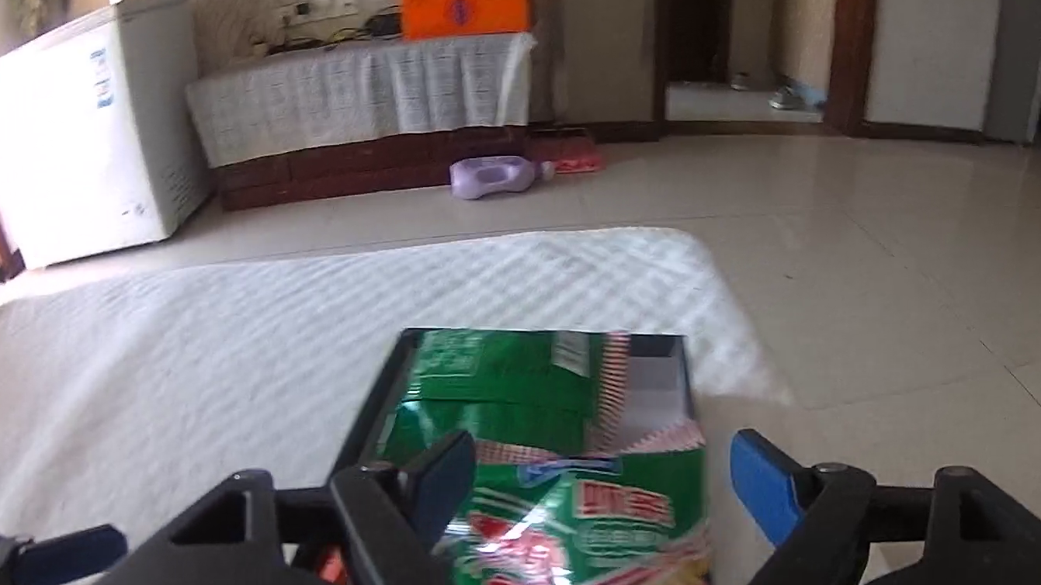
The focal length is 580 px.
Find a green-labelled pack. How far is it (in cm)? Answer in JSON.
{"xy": [514, 387], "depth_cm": 25.4}
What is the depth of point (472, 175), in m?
1.734
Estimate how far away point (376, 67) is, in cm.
160.8
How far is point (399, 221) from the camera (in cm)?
166.7
